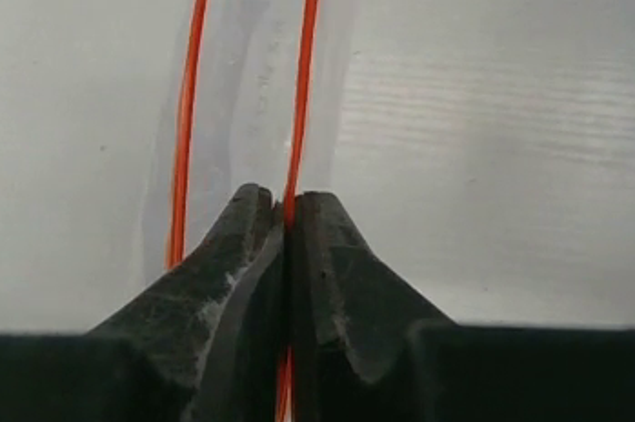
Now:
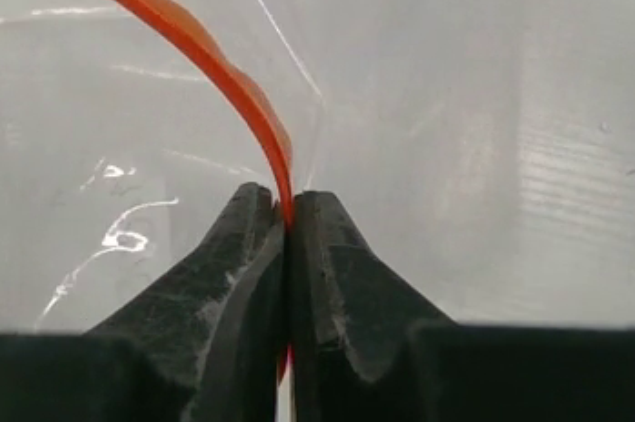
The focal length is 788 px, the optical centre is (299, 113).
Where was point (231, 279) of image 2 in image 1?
on the gripper
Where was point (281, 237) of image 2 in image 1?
on the gripper
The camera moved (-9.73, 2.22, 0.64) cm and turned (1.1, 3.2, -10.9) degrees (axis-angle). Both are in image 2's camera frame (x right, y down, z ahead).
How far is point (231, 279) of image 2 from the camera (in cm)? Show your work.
Match in image 1: it moves with the camera, so can't triangulate
Estimated depth ~ 9.7 cm
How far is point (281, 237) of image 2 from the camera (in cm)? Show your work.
Match in image 1: it moves with the camera, so can't triangulate
Estimated depth ~ 12.2 cm
